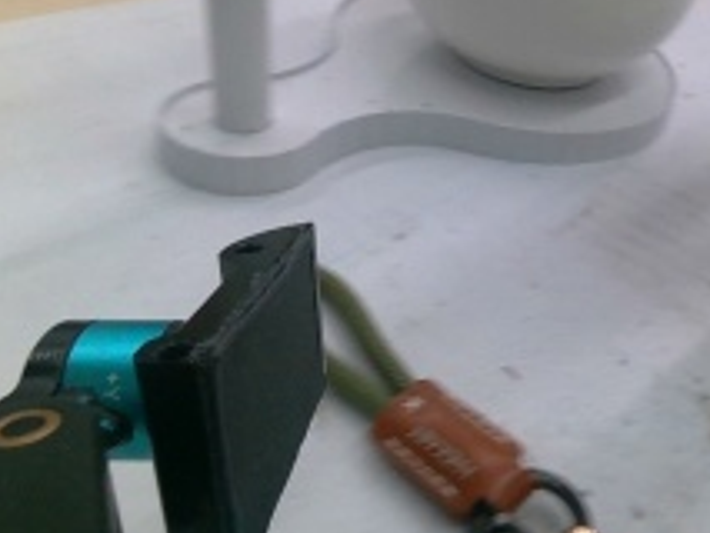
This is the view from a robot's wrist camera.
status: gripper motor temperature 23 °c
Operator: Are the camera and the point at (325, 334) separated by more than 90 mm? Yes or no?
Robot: Yes
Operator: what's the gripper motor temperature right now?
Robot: 23 °c
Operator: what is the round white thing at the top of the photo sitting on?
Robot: a curvy white base
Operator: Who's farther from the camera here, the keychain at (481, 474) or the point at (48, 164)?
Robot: The point at (48, 164)
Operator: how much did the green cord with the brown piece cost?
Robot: i can't tell its price from a photo.
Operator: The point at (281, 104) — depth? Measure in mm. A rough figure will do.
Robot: 288 mm
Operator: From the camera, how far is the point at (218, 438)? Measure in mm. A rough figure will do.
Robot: 77 mm
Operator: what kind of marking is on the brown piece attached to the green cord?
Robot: pale lettering
